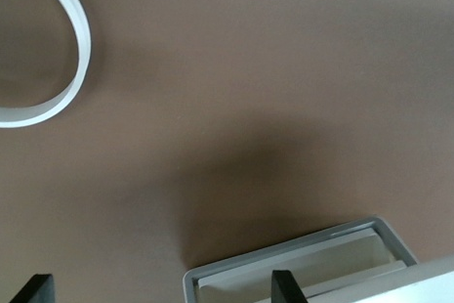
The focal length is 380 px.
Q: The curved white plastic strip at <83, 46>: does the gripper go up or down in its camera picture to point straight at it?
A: up
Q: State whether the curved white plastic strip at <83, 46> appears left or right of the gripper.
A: left
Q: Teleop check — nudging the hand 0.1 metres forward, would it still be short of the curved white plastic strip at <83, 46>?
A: yes
